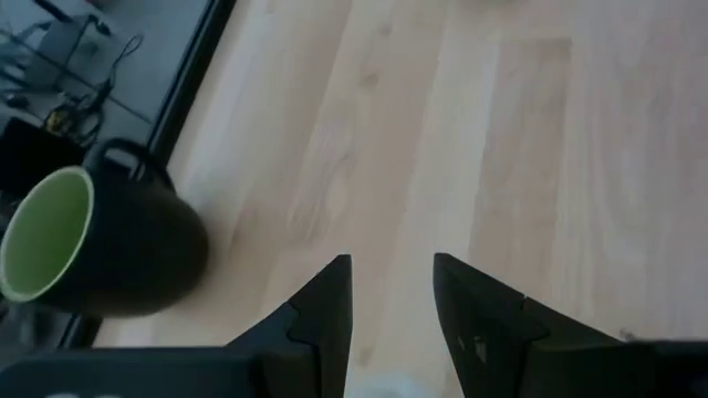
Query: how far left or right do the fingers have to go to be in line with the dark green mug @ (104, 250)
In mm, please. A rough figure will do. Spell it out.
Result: left: one hundred sixty-one millimetres
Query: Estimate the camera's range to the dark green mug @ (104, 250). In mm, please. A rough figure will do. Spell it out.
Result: two hundred eleven millimetres
